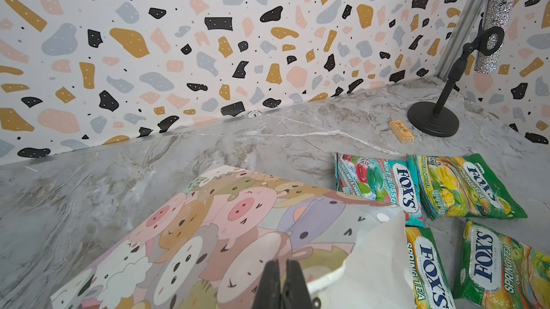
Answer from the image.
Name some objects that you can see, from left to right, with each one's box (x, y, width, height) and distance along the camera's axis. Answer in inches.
green candy bag: [335, 153, 90, 74]; 17.4 in
small yellow box: [390, 120, 25, 24]; 22.8 in
black microphone stand: [407, 20, 97, 117]; 23.5 in
green candy bag: [407, 154, 120, 66]; 17.1 in

